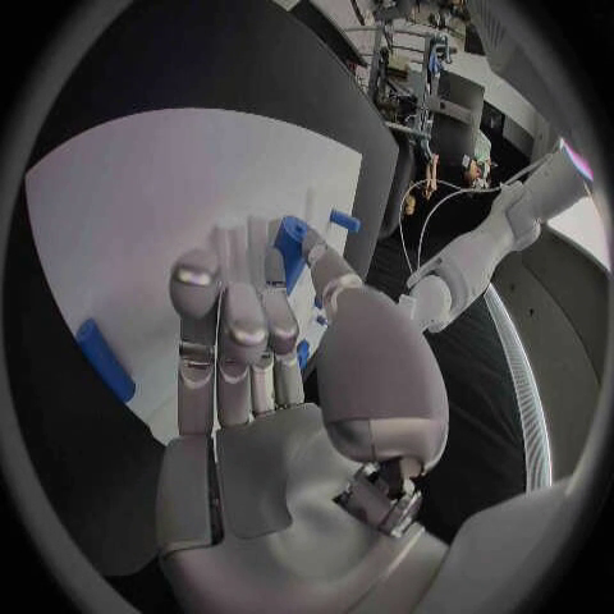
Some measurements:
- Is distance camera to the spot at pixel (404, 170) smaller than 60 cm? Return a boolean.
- False
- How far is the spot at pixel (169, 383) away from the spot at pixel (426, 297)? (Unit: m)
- Roughly 0.395 m in a straight line.
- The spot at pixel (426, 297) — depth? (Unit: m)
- That's 0.278 m.
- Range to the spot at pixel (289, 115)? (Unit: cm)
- 11.9 cm.
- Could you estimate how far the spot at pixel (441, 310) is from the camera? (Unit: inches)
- Estimated at 9.9 in.
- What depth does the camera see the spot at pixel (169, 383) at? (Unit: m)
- It's roughly 0.119 m from the lens.
